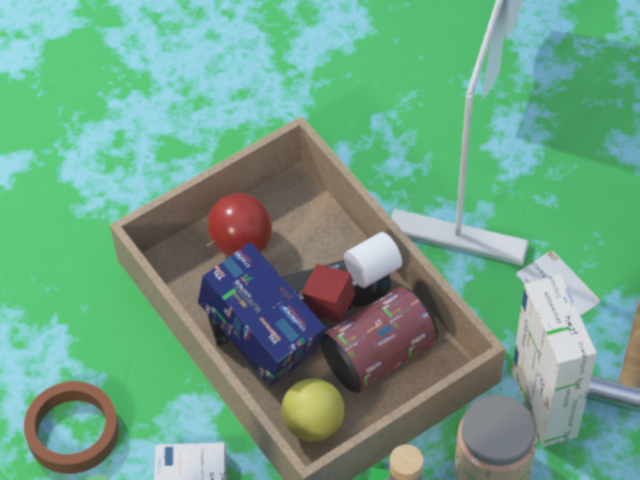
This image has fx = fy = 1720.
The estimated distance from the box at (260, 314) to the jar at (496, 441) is 0.28 m.
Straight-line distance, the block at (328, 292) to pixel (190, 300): 0.19 m.
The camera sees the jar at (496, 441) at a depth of 1.72 m.
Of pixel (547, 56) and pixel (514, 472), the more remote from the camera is pixel (547, 56).
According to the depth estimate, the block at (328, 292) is 1.83 m from the camera.
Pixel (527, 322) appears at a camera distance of 1.76 m.
